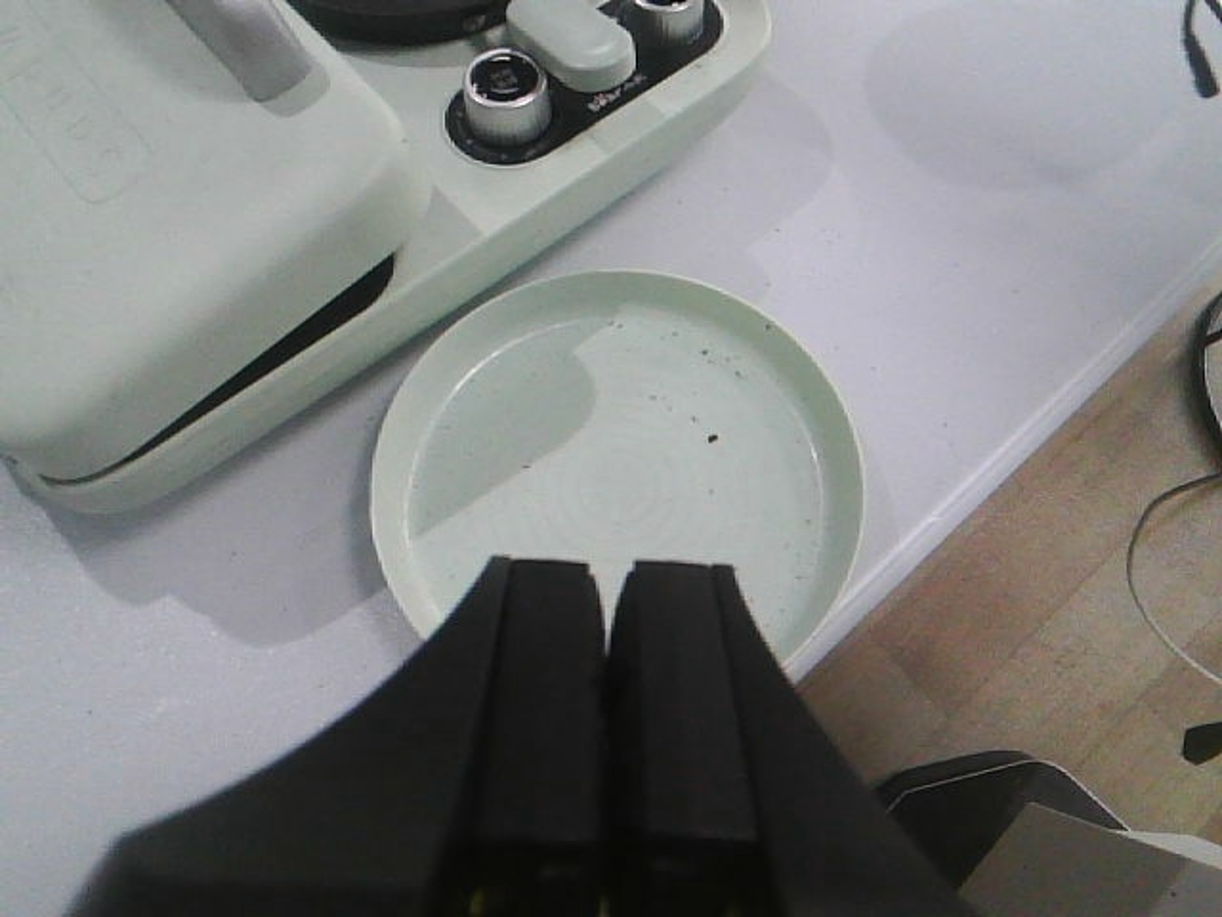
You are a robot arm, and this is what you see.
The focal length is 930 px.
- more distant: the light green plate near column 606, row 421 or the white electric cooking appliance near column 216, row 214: light green plate
